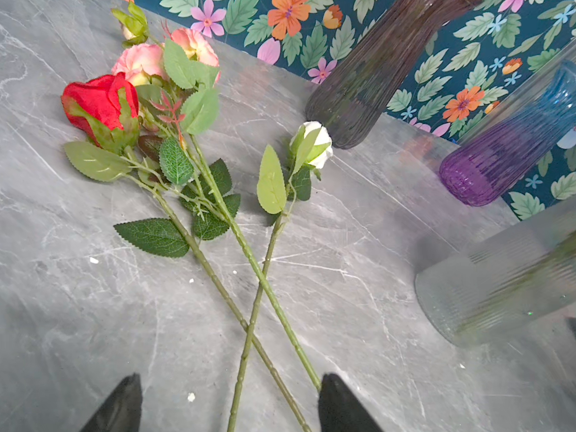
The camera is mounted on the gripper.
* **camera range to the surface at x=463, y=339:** 14.3 in
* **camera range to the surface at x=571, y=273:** 12.2 in
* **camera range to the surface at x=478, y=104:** 32.7 in
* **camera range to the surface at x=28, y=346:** 5.9 in
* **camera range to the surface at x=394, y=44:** 16.2 in
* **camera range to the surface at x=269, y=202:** 10.8 in
